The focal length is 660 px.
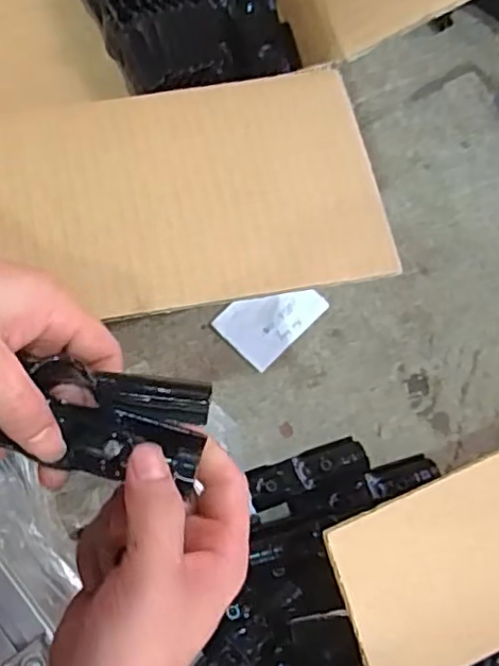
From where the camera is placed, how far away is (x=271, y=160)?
1.288 feet

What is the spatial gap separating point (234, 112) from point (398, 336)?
337mm

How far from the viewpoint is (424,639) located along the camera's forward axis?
428 mm

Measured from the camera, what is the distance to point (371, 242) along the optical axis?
383 mm

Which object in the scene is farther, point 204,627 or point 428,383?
point 428,383

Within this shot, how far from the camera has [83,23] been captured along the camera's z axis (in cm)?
47.8

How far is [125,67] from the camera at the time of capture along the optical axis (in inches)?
18.14

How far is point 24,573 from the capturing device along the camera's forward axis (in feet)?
1.578

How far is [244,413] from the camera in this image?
0.624 metres

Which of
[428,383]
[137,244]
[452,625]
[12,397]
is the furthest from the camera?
[428,383]

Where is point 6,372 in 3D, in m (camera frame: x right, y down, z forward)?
(-0.099, 0.016, 0.254)

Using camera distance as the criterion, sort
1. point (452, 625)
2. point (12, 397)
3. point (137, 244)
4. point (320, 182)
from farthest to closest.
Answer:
point (452, 625) → point (320, 182) → point (137, 244) → point (12, 397)

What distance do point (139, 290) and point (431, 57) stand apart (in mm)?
559

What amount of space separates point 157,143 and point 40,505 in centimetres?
31.0

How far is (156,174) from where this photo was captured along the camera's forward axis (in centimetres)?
37.0

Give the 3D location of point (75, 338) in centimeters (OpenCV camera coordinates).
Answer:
(-7.9, 0.3, 28.7)

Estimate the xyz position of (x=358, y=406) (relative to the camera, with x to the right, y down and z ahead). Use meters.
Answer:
(0.094, 0.072, 0.644)

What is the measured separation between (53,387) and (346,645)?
35.1 cm

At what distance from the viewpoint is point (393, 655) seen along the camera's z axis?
0.422 meters

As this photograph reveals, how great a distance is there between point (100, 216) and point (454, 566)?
0.302 metres

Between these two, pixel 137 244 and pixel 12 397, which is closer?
pixel 12 397

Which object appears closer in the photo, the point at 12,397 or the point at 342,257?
the point at 12,397

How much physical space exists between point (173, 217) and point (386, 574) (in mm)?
247
